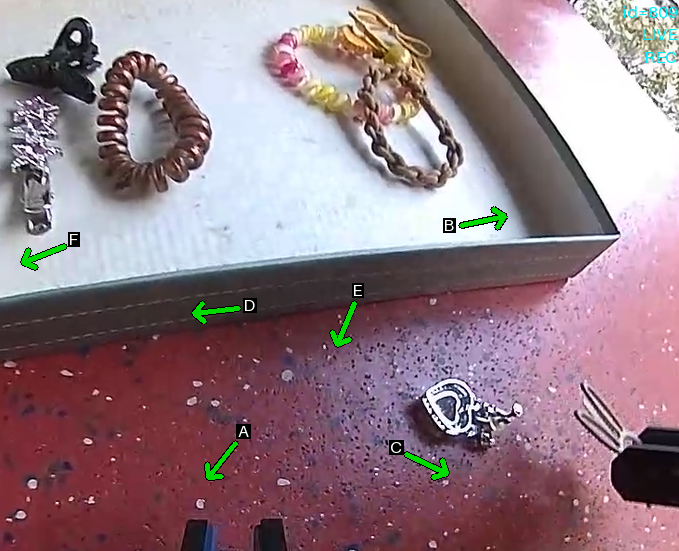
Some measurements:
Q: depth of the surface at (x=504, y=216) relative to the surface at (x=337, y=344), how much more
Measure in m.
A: It's 0.065 m farther away.
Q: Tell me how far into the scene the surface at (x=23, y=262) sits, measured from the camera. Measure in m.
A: Close to 0.155 m.
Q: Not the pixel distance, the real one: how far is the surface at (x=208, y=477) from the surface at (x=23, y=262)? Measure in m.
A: My estimate is 0.086 m.
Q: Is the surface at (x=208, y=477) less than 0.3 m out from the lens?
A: Yes
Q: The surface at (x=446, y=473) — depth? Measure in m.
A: The depth is 0.174 m.
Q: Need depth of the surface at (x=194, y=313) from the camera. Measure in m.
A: Estimated at 0.156 m.
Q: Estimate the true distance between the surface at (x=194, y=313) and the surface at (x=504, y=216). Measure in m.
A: The distance is about 0.152 m.
